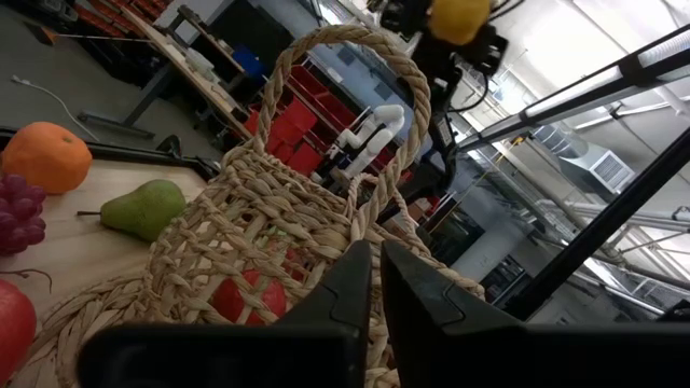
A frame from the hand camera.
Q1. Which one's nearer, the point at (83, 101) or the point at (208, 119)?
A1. The point at (83, 101)

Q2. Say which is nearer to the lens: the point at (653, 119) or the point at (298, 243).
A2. The point at (298, 243)

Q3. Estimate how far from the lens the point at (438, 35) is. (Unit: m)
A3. 0.47 meters

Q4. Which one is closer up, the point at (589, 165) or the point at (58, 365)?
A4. The point at (58, 365)

